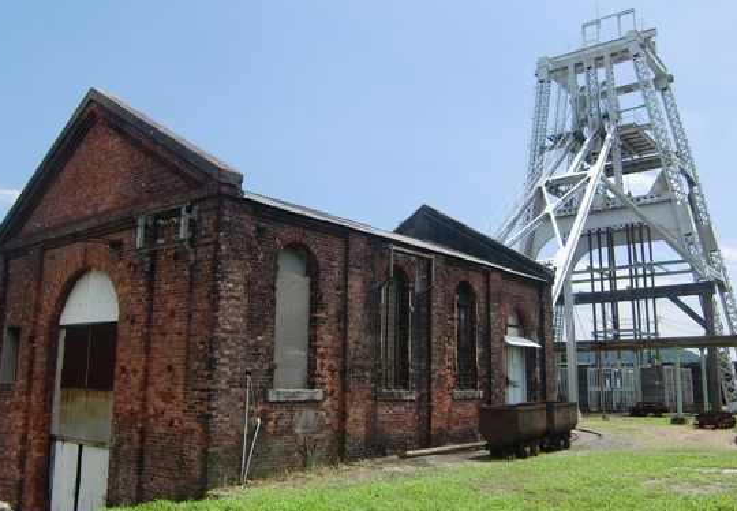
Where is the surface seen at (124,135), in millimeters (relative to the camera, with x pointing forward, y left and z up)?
(14198, 5096, 2496)

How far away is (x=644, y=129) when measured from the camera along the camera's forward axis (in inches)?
1550

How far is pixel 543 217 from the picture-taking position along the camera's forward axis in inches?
1400

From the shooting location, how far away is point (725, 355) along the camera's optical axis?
34.3 m

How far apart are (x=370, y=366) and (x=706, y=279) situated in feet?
93.9

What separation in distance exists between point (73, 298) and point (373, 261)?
21.9 feet

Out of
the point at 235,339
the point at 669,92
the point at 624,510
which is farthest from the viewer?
the point at 669,92

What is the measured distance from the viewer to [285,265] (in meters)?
13.1

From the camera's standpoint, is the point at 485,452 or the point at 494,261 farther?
the point at 494,261

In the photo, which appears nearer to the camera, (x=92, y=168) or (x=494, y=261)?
(x=92, y=168)

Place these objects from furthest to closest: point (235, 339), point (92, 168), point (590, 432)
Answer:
point (590, 432)
point (92, 168)
point (235, 339)

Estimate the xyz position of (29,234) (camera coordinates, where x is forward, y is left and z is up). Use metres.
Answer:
(16.55, 8.26, 0.51)

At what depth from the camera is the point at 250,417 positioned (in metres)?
11.7

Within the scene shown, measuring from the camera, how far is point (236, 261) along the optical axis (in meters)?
11.8

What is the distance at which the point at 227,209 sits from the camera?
38.5ft

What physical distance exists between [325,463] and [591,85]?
3432 cm

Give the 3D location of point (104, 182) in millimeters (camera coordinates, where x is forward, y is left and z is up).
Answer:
(14578, 5666, 1565)

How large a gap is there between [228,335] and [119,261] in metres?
3.50

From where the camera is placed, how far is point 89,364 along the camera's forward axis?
46.6ft

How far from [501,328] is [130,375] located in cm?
1062

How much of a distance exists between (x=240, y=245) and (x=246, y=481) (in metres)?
3.95

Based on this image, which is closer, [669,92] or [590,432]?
[590,432]

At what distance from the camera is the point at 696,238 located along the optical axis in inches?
1486
